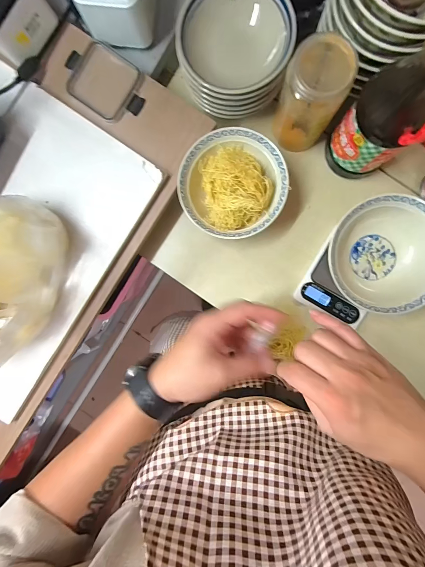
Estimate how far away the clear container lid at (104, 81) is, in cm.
48.7
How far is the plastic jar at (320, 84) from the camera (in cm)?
45.2
